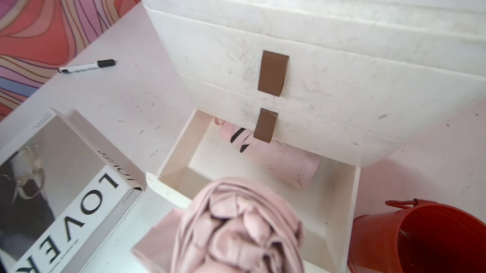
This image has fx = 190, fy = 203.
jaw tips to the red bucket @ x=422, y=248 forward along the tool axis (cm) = 9
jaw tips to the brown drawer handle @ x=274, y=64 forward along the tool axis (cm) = 9
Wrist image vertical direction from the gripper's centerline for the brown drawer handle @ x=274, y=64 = up
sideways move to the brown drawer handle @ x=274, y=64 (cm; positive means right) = +3
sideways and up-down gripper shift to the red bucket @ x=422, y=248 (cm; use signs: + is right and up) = [+24, -15]
